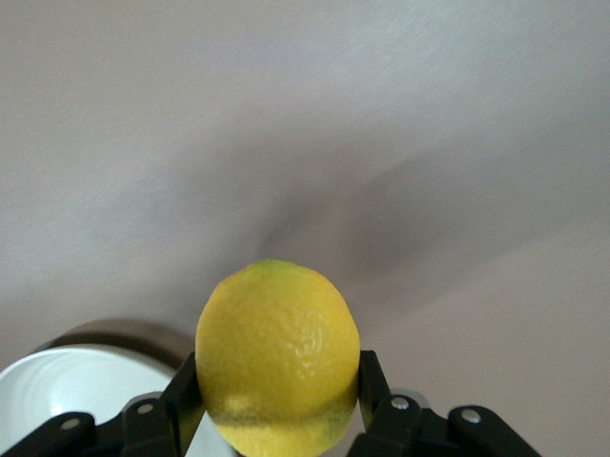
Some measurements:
Prompt: Of the spot at (5, 271) and the spot at (173, 64), which one is farther from the camera?
Response: The spot at (5, 271)

Prompt: Check whether the distance from the camera to the spot at (31, 285) exceeds 10 cm. (yes/no)
Response: Yes

Prompt: For the spot at (244, 171) and the spot at (60, 361), which is farther from the camera?
Response: The spot at (60, 361)

Prompt: Which object has the greater depth, the spot at (543, 243) or the spot at (132, 278)?
Response: The spot at (132, 278)

Prompt: I'm wondering how far the spot at (60, 361) is from the spot at (5, 271).
Response: 7.7 cm

